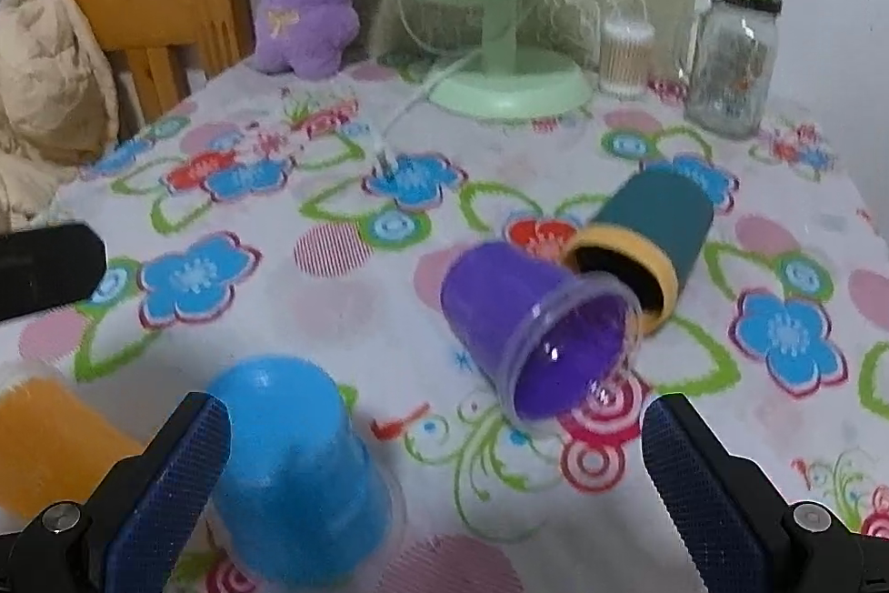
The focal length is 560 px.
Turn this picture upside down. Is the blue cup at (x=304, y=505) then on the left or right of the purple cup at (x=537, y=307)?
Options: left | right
right
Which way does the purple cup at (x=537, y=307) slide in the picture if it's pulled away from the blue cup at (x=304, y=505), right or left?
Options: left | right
right
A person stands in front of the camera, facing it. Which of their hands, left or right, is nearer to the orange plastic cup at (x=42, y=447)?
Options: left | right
right
